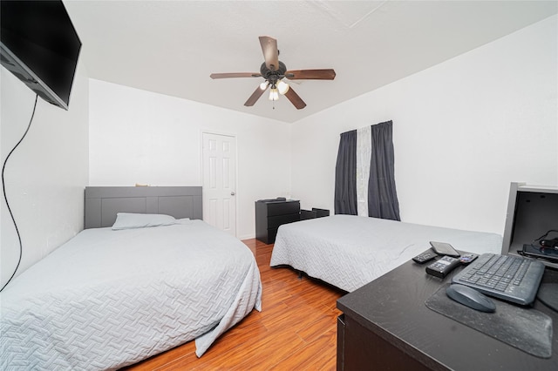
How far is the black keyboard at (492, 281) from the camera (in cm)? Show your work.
Edge pixels: (453, 275), (534, 301)
Real span ≈ 28.3 cm
Span in the image = √((534 - 453)² + (301 - 275)²) = 85 px
Focal length ≈ 200 px
Distance from the camera = focal length × real span / span in the image = 200 × 28.3 / 85 = 66.6 cm
